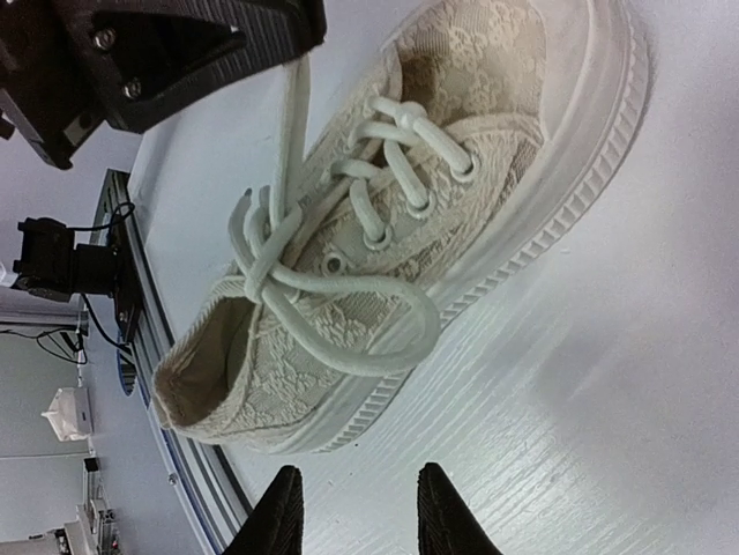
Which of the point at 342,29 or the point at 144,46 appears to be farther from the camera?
the point at 342,29

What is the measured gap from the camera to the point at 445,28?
11.4cm

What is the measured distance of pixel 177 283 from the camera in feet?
1.161

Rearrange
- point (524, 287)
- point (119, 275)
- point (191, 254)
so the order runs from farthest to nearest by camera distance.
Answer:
point (119, 275), point (191, 254), point (524, 287)

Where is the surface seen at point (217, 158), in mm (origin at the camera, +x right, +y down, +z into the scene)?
(-124, -103, 317)

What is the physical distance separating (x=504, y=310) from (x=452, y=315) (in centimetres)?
2.1

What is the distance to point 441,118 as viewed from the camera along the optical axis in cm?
12.8

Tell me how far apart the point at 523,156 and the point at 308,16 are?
0.067m

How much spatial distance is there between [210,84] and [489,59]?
3.44 inches

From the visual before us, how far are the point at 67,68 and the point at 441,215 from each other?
0.431 feet

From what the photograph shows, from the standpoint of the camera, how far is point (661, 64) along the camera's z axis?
0.337 ft

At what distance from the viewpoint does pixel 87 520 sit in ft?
2.246

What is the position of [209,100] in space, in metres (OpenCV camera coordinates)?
(-0.151, -0.178, 0.350)

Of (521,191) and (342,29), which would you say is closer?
(521,191)

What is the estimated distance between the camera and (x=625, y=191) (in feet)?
0.377

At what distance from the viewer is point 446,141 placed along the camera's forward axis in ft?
0.336

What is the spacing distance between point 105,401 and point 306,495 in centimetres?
51.2

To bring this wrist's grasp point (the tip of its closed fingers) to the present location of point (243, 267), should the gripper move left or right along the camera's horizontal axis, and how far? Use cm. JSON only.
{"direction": "left", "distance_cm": 3.8}

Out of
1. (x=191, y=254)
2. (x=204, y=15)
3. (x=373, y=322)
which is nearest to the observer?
(x=204, y=15)

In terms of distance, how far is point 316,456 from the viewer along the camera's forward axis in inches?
8.16

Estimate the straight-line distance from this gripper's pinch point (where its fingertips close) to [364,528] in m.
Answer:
0.117

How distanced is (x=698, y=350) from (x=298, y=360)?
5.15 inches

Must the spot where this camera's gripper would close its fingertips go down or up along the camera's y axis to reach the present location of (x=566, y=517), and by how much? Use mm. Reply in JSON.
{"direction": "down", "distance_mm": 38}

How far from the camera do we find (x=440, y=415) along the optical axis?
159 mm

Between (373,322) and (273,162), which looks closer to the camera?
(373,322)

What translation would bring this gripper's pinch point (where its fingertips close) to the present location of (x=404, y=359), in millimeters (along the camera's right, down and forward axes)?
(9, -30, 12)

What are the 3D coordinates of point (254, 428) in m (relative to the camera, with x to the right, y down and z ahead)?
(-0.040, 0.056, 0.139)
